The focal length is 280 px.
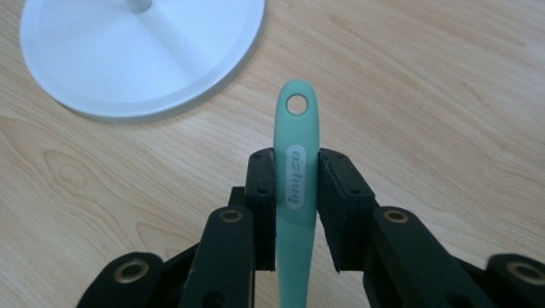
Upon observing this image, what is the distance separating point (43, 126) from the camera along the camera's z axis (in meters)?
0.218

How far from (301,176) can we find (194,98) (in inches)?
5.47

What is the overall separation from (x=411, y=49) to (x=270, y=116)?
126 millimetres

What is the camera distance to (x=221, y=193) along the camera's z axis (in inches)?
7.72

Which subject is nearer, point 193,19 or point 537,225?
point 537,225

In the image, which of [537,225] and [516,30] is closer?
[537,225]

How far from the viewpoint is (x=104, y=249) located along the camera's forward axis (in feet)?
0.619

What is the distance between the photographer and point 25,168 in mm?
209

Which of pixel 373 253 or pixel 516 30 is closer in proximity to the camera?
pixel 373 253

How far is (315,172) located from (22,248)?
218mm

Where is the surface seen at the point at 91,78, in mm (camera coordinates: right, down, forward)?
(-141, -58, 216)

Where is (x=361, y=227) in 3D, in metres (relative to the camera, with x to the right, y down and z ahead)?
(0.024, 0.020, 0.074)

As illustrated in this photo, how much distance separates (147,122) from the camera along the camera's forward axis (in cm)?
21.3

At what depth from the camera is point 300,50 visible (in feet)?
0.742

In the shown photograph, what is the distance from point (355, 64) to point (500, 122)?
0.368 ft

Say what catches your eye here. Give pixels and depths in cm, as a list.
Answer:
- spatula (296, 121): 9.3 cm

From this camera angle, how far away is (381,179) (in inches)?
7.62

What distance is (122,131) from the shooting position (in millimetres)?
213
